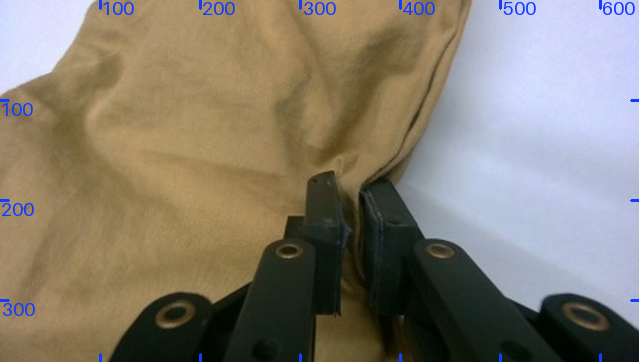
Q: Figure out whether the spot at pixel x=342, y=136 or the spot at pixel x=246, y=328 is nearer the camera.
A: spot at pixel x=246, y=328
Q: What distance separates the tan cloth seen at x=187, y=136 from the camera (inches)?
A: 4.6
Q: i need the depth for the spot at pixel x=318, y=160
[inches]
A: 4.2
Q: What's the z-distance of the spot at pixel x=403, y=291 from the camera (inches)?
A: 3.0
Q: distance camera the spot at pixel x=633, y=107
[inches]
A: 4.7
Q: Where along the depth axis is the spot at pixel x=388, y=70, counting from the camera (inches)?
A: 4.1
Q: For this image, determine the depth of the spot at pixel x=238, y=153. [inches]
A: 4.3
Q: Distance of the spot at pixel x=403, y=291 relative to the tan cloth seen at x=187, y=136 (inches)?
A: 3.5
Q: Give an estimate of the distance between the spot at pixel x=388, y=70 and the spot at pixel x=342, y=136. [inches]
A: 1.0
